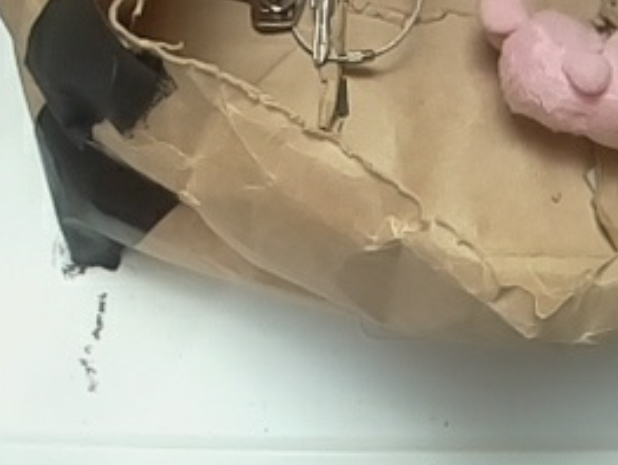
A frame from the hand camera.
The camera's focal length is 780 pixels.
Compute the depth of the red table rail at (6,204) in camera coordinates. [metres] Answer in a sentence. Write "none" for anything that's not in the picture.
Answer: none
Tell me how far it is between the spot at (48,393) and the spot at (34,383). [metres] Answer in a sentence.
Answer: The actual distance between the spot at (48,393) and the spot at (34,383) is close to 0.006 m.
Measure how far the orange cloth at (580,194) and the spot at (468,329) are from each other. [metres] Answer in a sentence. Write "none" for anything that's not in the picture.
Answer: none
